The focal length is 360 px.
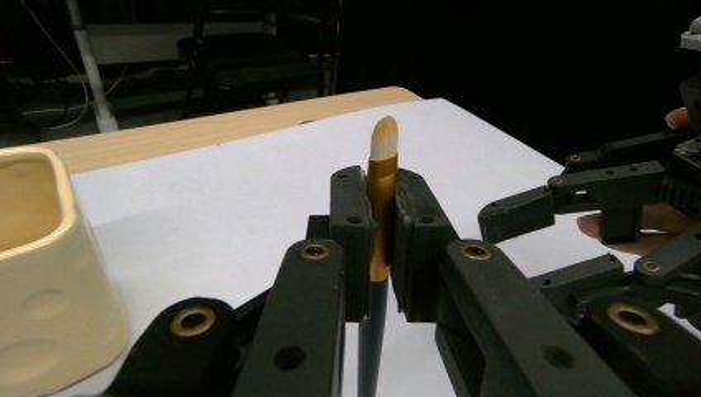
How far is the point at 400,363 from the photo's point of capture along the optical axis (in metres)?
0.24

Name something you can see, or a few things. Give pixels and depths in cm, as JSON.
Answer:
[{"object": "cream cup", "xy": [42, 265], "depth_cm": 14.6}, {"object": "paintbrush", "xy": [382, 177], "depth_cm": 10.0}]

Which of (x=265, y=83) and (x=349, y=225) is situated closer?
(x=349, y=225)

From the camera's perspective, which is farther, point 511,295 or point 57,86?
point 57,86

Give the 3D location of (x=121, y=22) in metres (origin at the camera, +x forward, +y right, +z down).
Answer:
(1.445, -0.925, -0.715)

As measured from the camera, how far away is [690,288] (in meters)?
0.13

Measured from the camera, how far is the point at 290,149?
0.42 meters

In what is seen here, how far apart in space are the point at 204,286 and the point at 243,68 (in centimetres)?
98.0

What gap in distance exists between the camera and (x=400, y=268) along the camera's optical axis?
9.1 cm

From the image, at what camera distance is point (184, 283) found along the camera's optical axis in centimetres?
25.8

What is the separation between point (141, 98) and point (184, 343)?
192.2 cm

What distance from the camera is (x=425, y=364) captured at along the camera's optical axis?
24.2 cm

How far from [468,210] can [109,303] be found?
32.3 centimetres

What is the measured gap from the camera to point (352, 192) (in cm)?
9.9

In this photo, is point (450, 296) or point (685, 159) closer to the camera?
point (450, 296)

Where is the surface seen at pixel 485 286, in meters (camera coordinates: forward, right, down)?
(0.065, 0.025, 0.016)

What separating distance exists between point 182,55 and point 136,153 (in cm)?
94.2

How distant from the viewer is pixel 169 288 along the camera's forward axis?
253 millimetres
